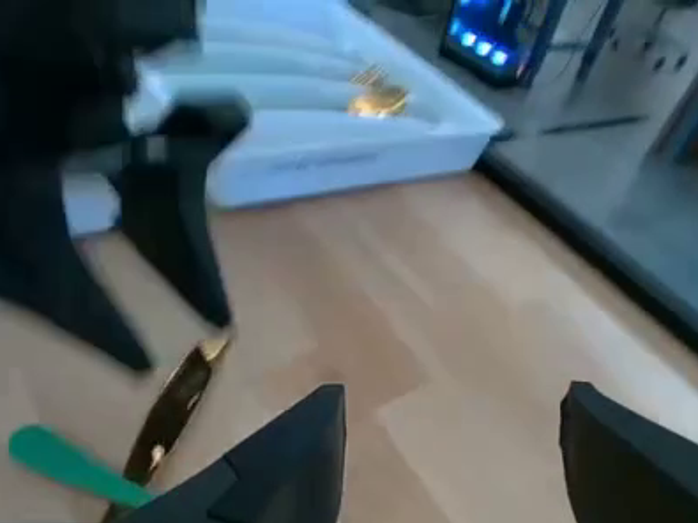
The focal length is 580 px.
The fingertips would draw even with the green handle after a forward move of 11.5cm.
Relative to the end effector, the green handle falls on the left.
